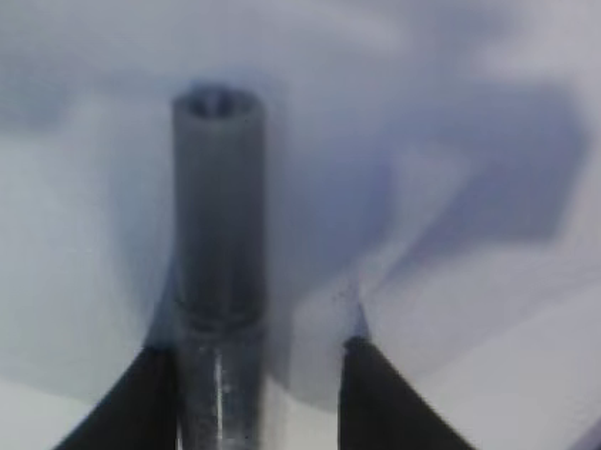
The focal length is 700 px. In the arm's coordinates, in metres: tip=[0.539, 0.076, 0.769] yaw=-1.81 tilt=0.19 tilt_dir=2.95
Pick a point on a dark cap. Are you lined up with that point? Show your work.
Dark cap: pixel (217, 198)
Spot straight below the gripper: (259, 395)
Offset right in the picture ≈ -0.006 m
Offset up in the picture ≈ 0.039 m
Picture right, in the arm's axes = (cos(yaw), sin(yaw)) = (cos(-1.81), sin(-1.81)) = (-0.237, -0.972)
Picture up, in the arm's axes = (-sin(yaw), cos(yaw)) = (0.972, -0.237)
Move = offset right × picture right + offset up × picture up = -0.006 × (-0.237, -0.972) + 0.039 × (0.972, -0.237) = (0.039, -0.003) m
New position = tip + move = (0.539, 0.076) + (0.039, -0.003) = (0.578, 0.073) m
Length of the move = √(0.039² + (-0.003)²) = 0.039 m
Lined up (within 0.02 m)? 0.039 ≥ 0.02, so no
